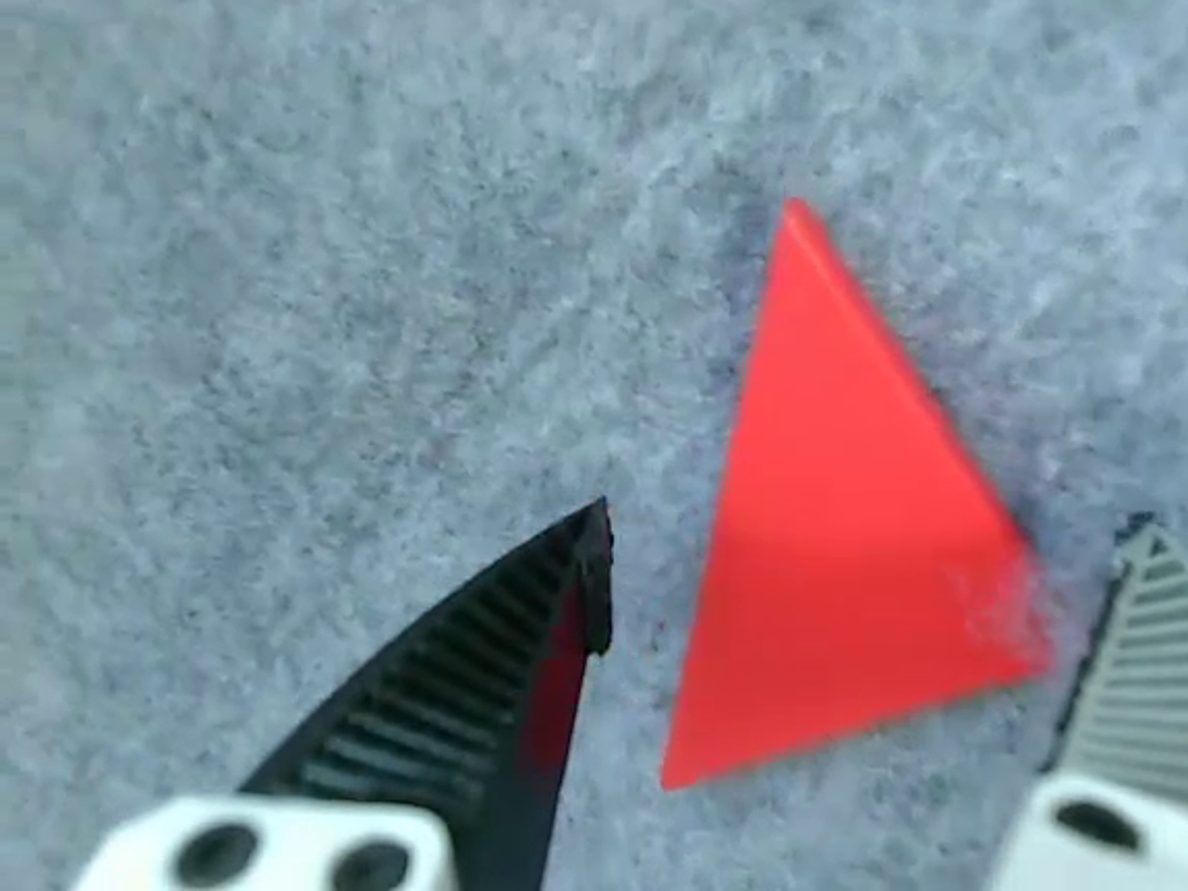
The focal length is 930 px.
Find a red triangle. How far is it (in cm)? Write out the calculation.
Pixel: (867, 589)
Edges: (722, 492), (1029, 555)
Span in the image = sqrt((1029 - 722)^2 + (555 - 492)^2) = 313 px
Actual span: about 3.9 cm
Distance = focal length * actual span / span in the image = 930 * 3.9 / 313 = 11.6 cm
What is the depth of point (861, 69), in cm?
10.7
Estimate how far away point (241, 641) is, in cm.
17.7
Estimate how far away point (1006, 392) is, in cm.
11.4
